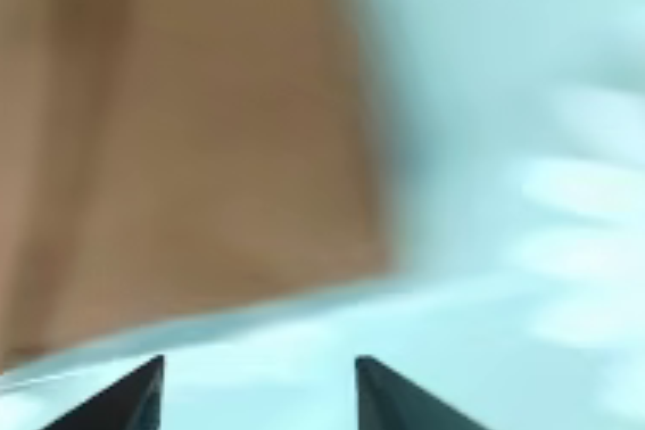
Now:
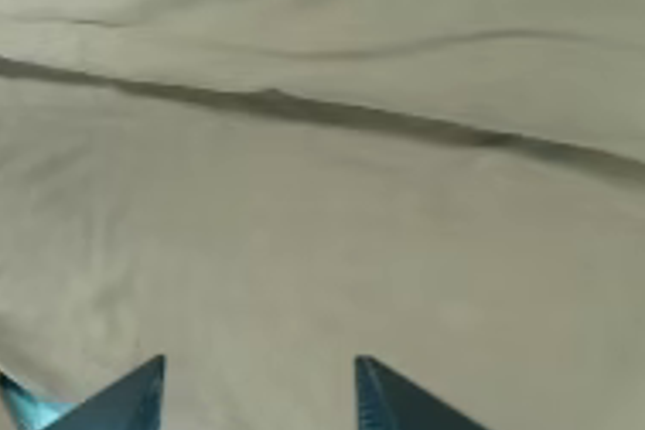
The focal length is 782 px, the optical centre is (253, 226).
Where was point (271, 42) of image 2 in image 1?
out of view
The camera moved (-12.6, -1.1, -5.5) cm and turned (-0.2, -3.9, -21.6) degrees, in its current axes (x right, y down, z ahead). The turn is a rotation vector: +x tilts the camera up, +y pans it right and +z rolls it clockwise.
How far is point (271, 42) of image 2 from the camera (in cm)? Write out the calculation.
Match in image 1: out of view, so can't triangulate
Depth by eye ≈ 40.4 cm
